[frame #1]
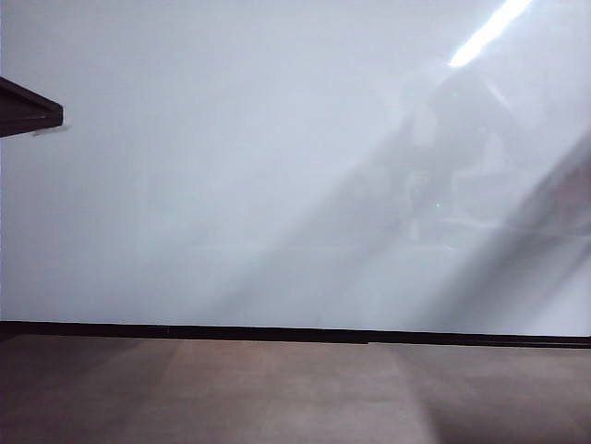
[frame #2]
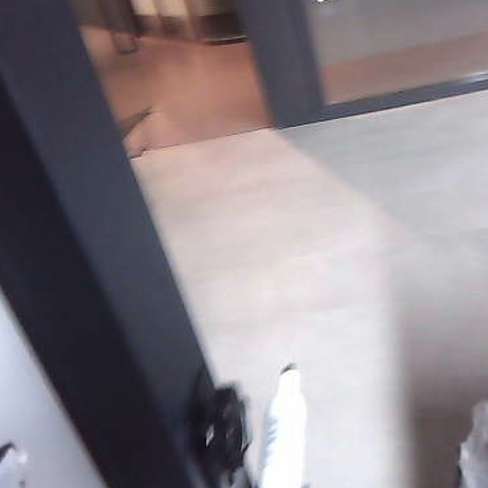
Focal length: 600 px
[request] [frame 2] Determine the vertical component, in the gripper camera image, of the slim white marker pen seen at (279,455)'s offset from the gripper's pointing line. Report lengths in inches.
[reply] down by 4.3 in
